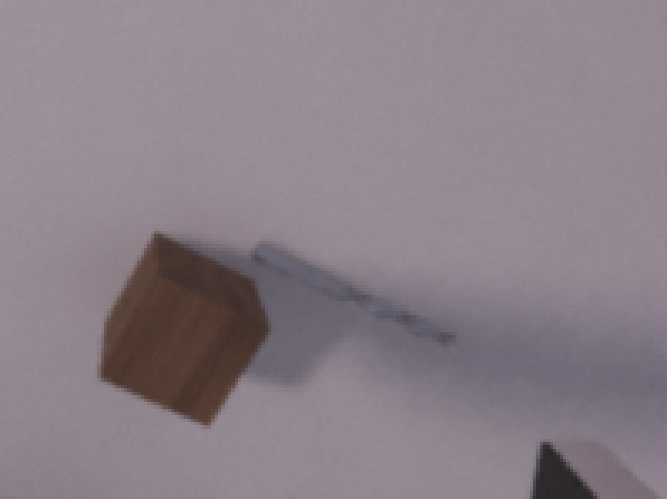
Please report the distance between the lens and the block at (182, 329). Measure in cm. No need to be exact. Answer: Around 18 centimeters.
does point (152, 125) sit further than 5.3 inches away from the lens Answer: Yes.
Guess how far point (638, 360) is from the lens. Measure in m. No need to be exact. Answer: That's 0.25 meters.
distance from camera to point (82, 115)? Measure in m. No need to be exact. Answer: 0.18 meters or so.
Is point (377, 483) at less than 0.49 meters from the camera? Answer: Yes.
